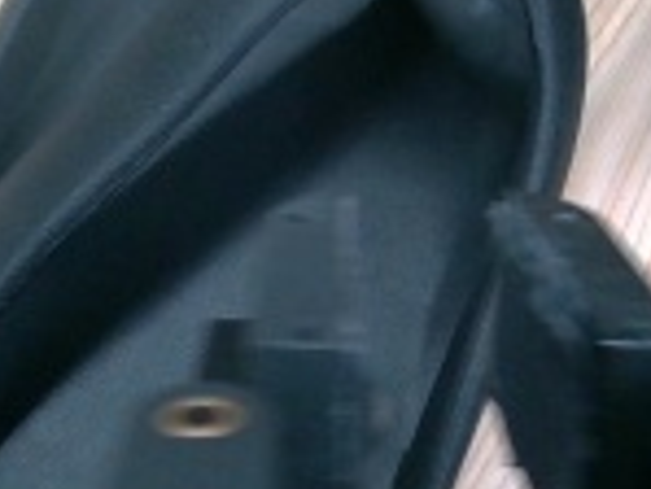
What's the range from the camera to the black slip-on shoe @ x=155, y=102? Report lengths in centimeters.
14.5cm.
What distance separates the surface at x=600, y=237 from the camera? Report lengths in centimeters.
9.8cm.
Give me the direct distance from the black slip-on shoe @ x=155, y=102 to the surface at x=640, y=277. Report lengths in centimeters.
8.2cm.
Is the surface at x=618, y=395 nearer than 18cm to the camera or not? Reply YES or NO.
YES.
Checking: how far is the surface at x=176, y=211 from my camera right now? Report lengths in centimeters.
18.9cm.
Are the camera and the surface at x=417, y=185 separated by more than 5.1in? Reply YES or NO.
YES.
